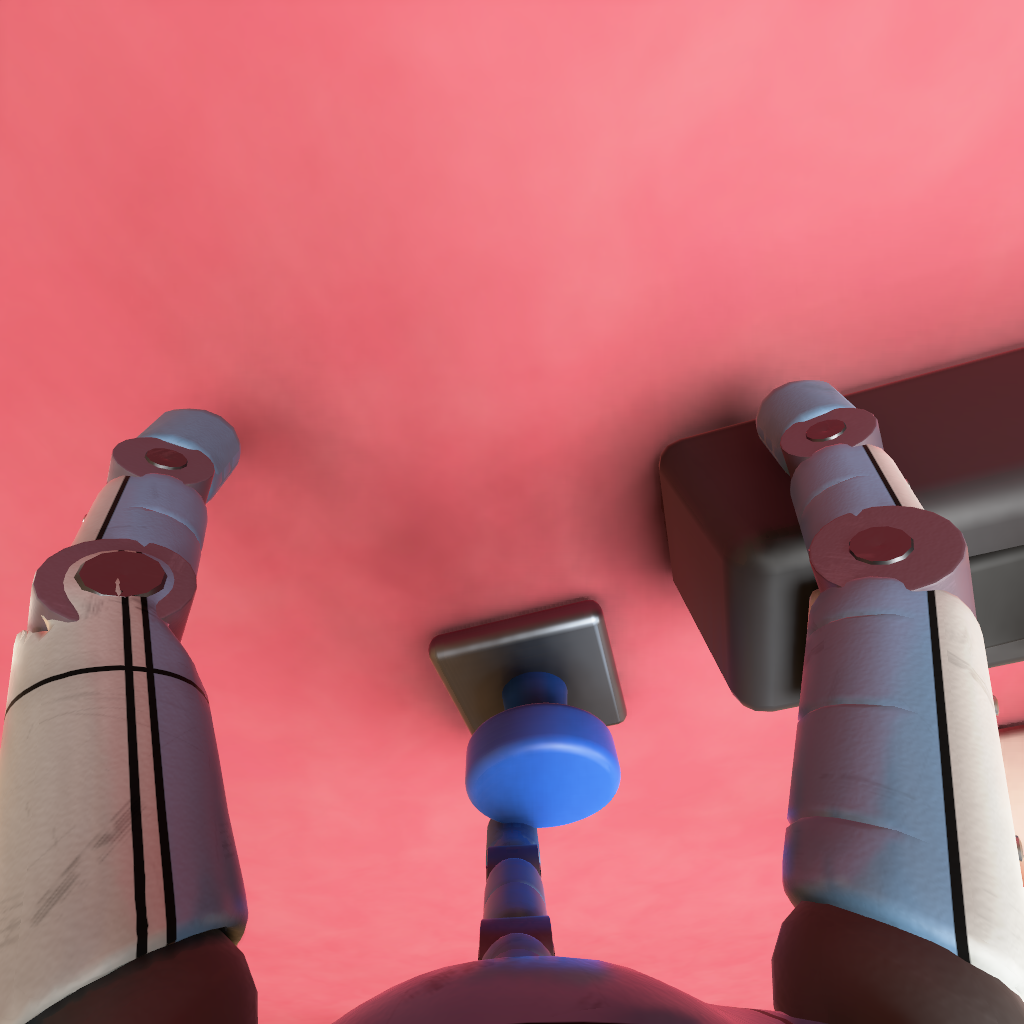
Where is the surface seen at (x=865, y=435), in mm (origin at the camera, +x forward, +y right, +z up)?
(85, 64, 14)

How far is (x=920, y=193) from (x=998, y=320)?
0.046 metres

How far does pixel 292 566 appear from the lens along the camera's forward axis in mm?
163

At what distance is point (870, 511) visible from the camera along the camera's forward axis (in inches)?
2.79

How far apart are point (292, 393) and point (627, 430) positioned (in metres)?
0.098

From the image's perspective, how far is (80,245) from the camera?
11.1cm

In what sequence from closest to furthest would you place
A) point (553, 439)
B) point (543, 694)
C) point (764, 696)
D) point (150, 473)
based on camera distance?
1. point (150, 473)
2. point (764, 696)
3. point (553, 439)
4. point (543, 694)

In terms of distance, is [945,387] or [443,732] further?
[443,732]

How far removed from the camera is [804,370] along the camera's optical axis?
0.134m

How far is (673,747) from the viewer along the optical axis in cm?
22.8

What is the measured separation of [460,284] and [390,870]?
32.7 cm

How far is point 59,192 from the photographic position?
106mm

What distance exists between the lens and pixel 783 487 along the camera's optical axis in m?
0.105

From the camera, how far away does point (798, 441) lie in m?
0.093

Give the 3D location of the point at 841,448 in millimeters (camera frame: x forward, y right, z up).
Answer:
(84, 60, 12)

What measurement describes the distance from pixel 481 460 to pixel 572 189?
73 millimetres

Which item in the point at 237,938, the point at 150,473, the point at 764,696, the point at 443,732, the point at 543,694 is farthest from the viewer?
the point at 443,732

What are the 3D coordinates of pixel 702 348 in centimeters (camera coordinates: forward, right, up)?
(13.0, 5.3, 4.6)

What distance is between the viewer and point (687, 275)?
12.0 cm

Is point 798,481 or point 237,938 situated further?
point 798,481

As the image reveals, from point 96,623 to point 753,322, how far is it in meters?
0.151

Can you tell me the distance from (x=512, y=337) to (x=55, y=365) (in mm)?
123
